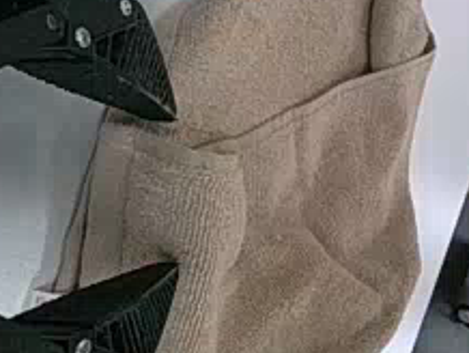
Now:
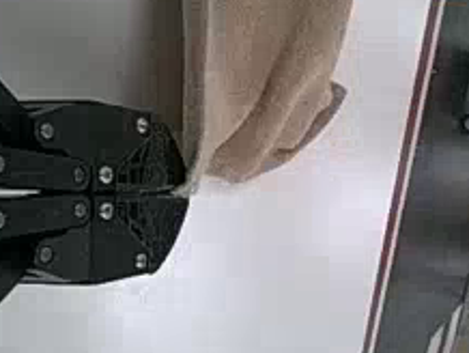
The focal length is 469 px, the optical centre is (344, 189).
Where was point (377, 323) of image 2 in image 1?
out of view
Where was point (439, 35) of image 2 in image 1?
hidden
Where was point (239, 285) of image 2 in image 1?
out of view
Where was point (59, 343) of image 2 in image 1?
out of view
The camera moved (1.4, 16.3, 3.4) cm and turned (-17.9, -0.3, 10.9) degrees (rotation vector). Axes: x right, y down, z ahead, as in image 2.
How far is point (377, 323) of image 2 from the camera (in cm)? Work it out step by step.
In image 1: out of view, so can't triangulate
Depth by eye ≈ 342.5 cm
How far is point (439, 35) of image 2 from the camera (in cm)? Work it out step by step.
In image 1: hidden, so can't triangulate
Depth by eye ≈ 320.0 cm
